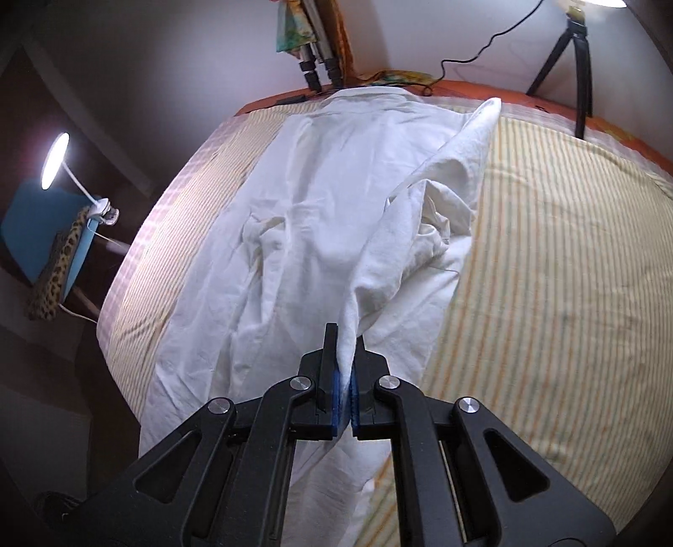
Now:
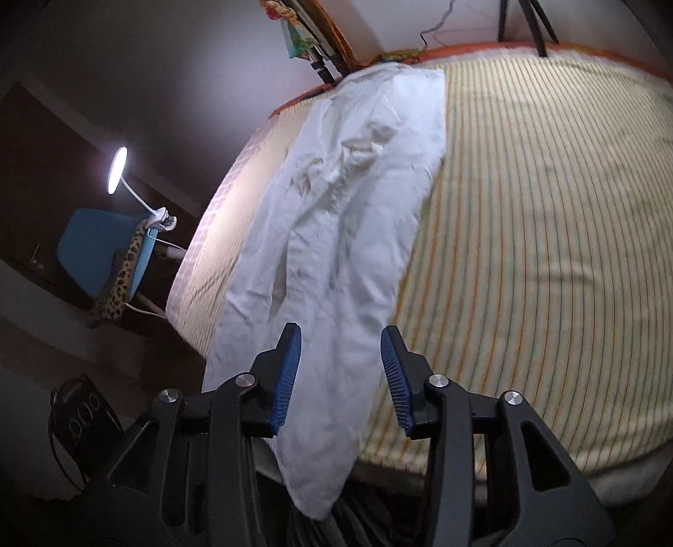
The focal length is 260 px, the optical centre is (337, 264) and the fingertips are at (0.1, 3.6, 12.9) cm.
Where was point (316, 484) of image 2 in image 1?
out of view
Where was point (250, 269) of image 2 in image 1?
[182, 343]
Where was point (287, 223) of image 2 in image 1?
[227, 308]
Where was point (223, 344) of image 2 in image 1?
[156, 424]
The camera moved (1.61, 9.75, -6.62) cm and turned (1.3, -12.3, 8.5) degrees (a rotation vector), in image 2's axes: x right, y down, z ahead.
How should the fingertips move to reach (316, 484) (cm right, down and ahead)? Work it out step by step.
Match in image 1: out of view, so can't triangulate
Depth ≈ 14.1 cm
Right of the camera ≈ -1.5 cm
Down from the camera ≈ 16.3 cm
From the fingertips = (right, down, depth) - fingertips = (-1.5, 16.3, 14.1) - (0.1, 3.6, 12.9) = (-1.6, 12.7, 1.2) cm
Between the fingers? no
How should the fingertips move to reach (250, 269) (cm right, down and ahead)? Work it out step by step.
Match in image 1: (182, 343)
Lens distortion: too large to triangulate
Depth ≈ 30.7 cm
Right of the camera ≈ -10.7 cm
Down from the camera ≈ 0.6 cm
From the fingertips = (right, down, depth) - fingertips = (-10.7, 0.6, 30.7) - (0.1, 3.6, 12.9) = (-10.8, -3.0, 17.8) cm
Between the fingers? no
